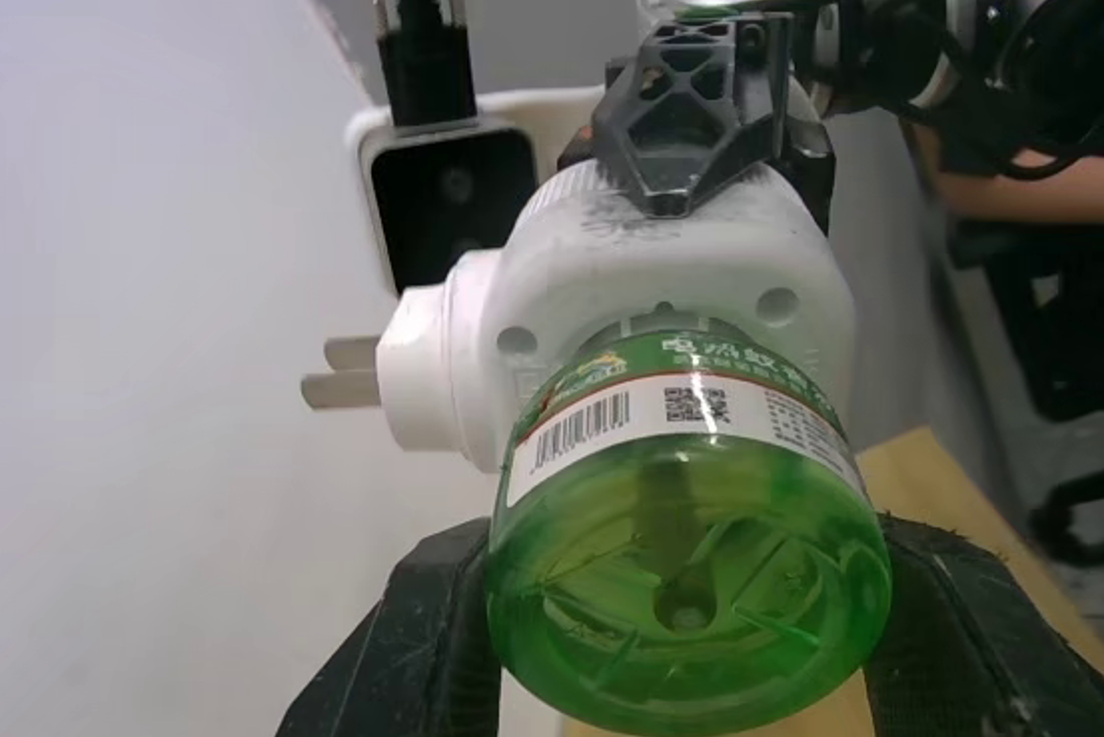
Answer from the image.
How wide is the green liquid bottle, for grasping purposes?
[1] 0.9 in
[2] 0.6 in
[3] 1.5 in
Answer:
[3]
